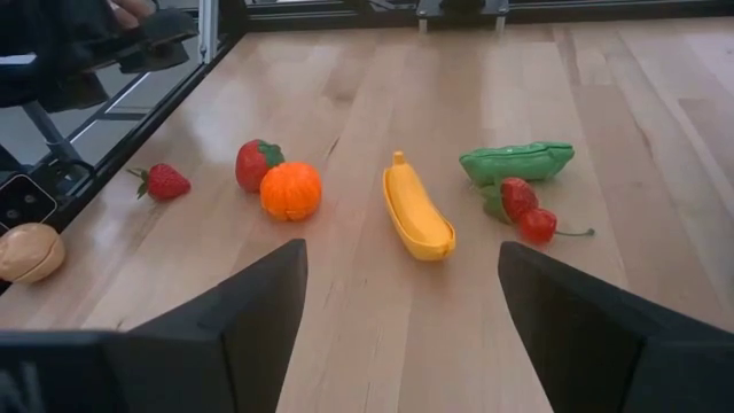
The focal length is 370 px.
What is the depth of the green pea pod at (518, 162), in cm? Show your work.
Real span ≈ 9.0 cm
Opposite edges: (464, 170), (573, 156)
Apparent span = sqrt((573 - 464)^2 + (170 - 156)^2) = 110 px
Depth = focal length * real span / apparent span = 370 * 9.0 / 110 = 30.3 cm
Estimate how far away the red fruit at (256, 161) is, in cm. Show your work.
Real span ≈ 4.6 cm
Opposite edges: (238, 182), (270, 145)
Apparent span = sqrt((270 - 238)^2 + (182 - 145)^2) = 49 px
Depth = focal length * real span / apparent span = 370 * 4.6 / 49 = 34.7 cm
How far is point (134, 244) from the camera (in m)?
0.325
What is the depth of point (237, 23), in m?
0.626
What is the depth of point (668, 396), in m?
0.055
